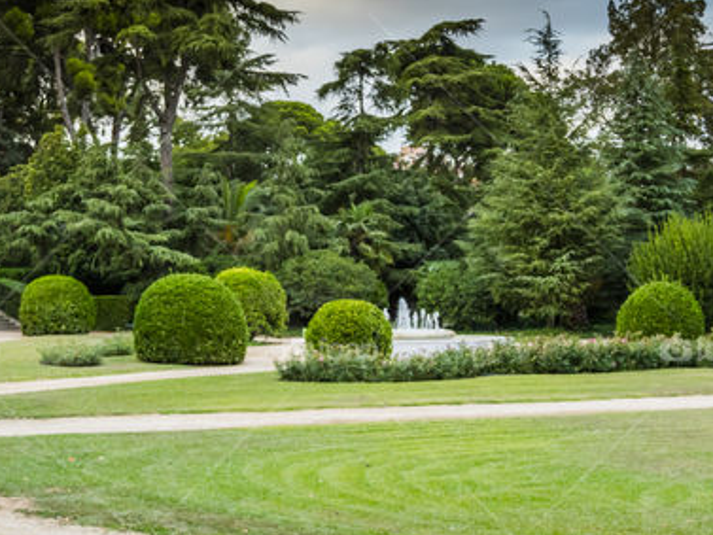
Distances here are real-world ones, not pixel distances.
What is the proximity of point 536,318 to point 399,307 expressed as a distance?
6054 millimetres

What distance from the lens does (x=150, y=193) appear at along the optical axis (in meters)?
35.7

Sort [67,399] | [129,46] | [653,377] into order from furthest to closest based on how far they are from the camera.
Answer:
[129,46], [653,377], [67,399]

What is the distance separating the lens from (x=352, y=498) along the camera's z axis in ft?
27.2

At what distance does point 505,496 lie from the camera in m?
8.42

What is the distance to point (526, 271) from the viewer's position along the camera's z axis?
3204 centimetres

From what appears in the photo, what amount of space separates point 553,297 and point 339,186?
32.2ft

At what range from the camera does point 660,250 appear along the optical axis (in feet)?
95.9

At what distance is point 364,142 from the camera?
39085mm

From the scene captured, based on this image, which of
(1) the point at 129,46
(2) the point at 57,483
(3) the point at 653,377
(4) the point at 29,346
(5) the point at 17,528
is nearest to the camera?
(5) the point at 17,528

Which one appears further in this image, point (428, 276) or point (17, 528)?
point (428, 276)

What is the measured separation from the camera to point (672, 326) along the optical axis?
25058 millimetres

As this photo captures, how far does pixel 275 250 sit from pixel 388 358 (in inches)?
582

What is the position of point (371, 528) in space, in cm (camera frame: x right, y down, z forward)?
(11, 190, 721)

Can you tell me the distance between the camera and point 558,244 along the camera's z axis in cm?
3257

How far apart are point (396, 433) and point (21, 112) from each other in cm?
3997

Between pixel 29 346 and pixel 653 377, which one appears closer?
pixel 653 377

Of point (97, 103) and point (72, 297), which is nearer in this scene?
point (72, 297)

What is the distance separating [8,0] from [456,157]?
66.6ft

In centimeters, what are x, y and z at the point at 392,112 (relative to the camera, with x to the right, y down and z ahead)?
(134, -601, 4119)

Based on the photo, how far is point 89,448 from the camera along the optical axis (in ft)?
34.1

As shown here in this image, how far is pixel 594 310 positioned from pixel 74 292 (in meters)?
17.4

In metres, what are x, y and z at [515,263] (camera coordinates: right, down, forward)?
(4.88, -0.04, 31.94)
